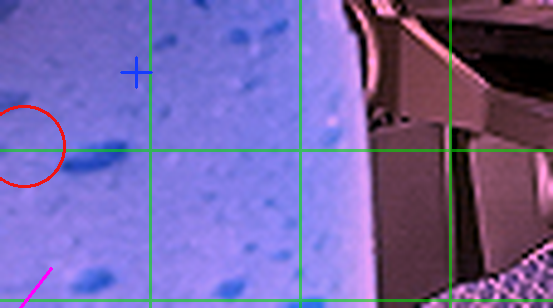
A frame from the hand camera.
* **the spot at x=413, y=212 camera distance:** 50.7 centimeters
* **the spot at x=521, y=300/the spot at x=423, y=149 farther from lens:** the spot at x=521, y=300
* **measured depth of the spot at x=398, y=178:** 49.2 centimeters
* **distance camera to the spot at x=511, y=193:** 53.3 centimeters
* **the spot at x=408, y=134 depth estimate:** 49.9 centimeters
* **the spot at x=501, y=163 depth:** 52.0 centimeters
